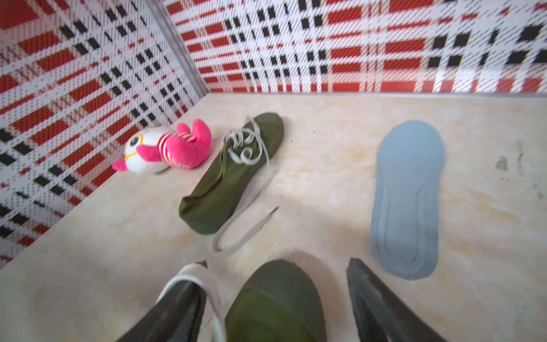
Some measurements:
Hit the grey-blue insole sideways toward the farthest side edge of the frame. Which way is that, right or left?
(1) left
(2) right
1

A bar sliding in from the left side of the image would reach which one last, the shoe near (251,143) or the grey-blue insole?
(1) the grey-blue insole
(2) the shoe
1

